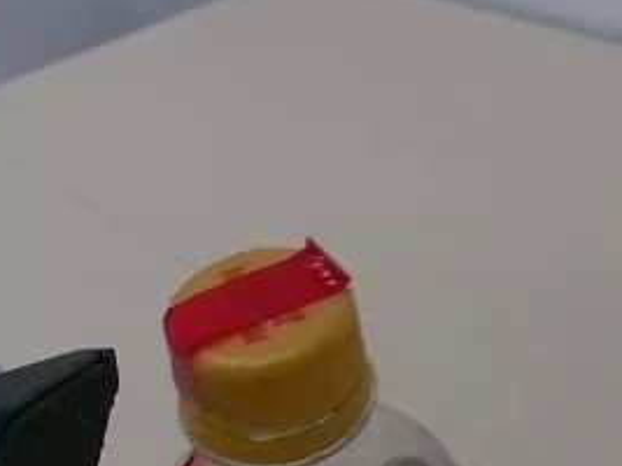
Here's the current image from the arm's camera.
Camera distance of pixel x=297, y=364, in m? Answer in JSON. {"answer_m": 0.124}
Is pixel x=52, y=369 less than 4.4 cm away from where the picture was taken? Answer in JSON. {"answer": false}
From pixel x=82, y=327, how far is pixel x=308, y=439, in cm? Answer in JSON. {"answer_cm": 34.5}
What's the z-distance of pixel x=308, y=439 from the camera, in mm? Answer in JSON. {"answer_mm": 133}
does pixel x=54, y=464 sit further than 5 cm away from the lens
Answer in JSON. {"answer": true}
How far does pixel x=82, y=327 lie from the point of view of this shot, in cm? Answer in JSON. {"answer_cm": 45.8}
